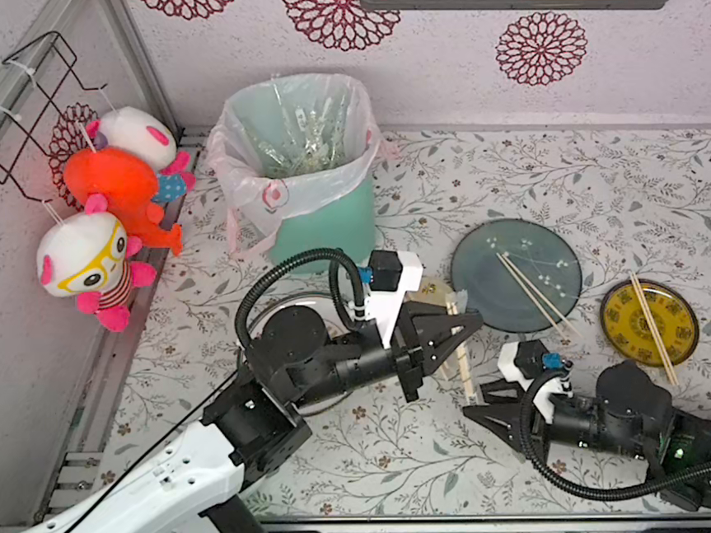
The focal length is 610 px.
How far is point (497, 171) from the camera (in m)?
1.18
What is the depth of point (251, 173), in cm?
81.9
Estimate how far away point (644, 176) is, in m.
1.16
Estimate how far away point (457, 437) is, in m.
0.86
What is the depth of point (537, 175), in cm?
116.6
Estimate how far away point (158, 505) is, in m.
0.49
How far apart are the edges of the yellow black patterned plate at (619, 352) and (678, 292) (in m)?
0.14
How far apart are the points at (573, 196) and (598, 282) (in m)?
0.18
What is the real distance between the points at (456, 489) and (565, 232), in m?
0.47
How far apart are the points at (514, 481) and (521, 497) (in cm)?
2.1
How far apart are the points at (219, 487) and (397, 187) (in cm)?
68.1
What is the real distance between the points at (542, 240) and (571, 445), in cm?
43.1
